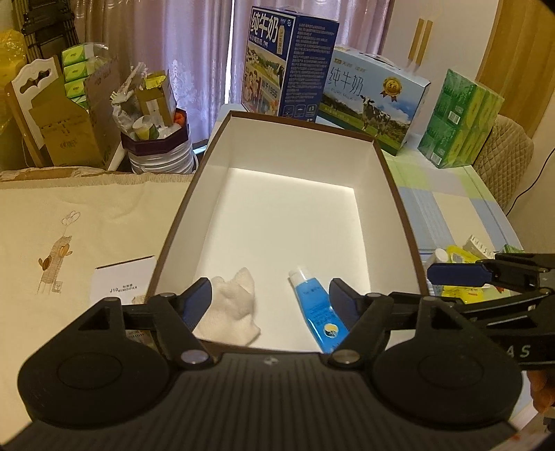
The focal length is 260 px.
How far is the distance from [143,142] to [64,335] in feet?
3.280

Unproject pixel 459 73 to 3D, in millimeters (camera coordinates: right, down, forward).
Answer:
(462, -358, 435)

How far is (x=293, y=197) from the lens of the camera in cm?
43.8

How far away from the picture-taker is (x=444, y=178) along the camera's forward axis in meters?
0.566

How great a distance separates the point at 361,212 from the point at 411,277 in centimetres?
19.8

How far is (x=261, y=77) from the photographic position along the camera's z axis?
50.3 centimetres

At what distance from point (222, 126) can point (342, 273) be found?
27.7 centimetres

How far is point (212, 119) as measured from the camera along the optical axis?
5.041 feet

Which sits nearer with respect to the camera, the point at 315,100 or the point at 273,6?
the point at 315,100

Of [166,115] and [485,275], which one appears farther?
[166,115]

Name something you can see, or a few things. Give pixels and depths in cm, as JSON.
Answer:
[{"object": "brown-rimmed box", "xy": [395, 194], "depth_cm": 30.5}, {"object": "cloth-covered table", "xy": [69, 222], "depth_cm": 65.7}, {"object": "crumpled white cloth", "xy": [234, 307], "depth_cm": 24.8}, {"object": "blue tube", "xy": [314, 305], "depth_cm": 29.3}, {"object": "small white carton", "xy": [120, 284], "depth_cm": 36.6}]

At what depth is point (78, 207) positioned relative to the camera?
703 mm

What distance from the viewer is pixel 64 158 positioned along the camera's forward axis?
0.784 m

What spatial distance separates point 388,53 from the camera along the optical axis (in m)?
1.091

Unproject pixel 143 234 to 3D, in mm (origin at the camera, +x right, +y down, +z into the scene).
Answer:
(-368, 45, 679)

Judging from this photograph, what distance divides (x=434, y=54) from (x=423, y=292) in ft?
3.364

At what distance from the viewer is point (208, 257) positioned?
1.114 ft

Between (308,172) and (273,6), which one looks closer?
(308,172)
